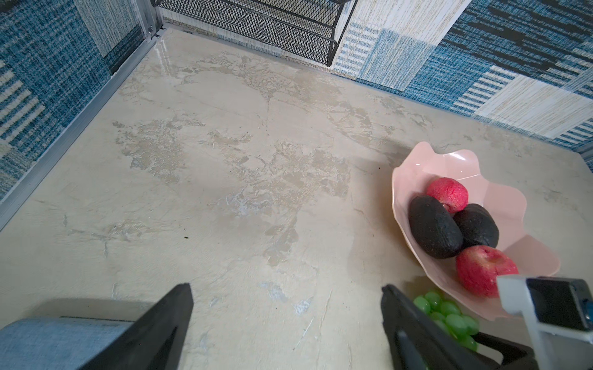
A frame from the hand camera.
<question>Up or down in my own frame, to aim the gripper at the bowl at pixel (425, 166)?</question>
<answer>Down</answer>
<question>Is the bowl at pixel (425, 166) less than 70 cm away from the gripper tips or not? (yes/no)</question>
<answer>Yes</answer>
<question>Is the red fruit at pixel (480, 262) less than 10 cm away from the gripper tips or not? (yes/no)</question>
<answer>No</answer>
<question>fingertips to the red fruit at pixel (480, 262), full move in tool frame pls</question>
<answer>24.7 cm to the right, 11.6 cm down, 12.3 cm forward</answer>
